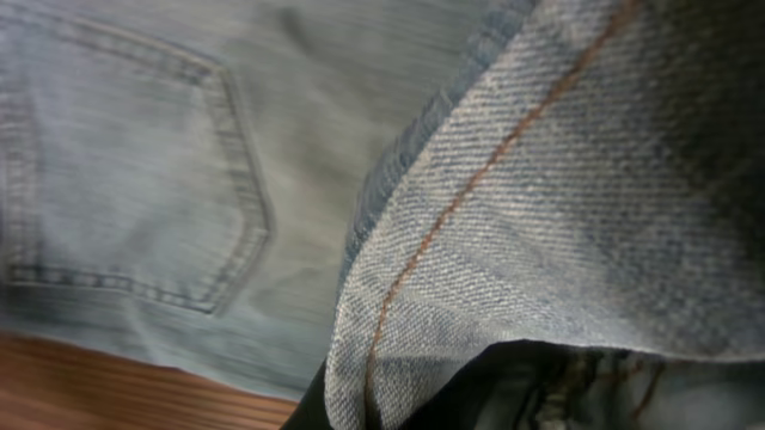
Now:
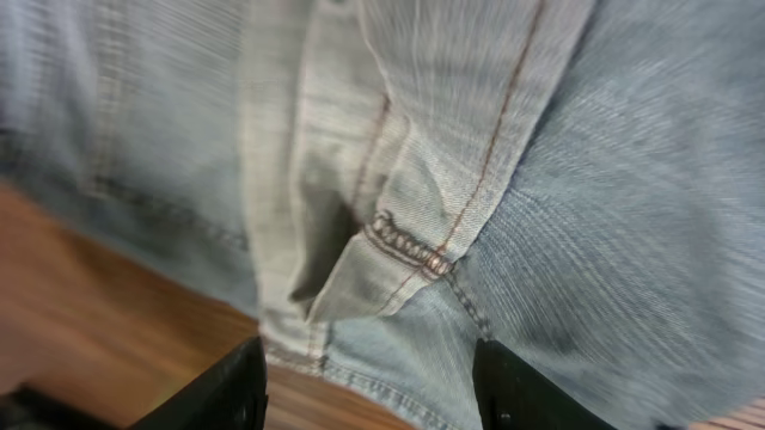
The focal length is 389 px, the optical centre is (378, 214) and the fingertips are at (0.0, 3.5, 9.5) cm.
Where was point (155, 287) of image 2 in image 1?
[37, 354]
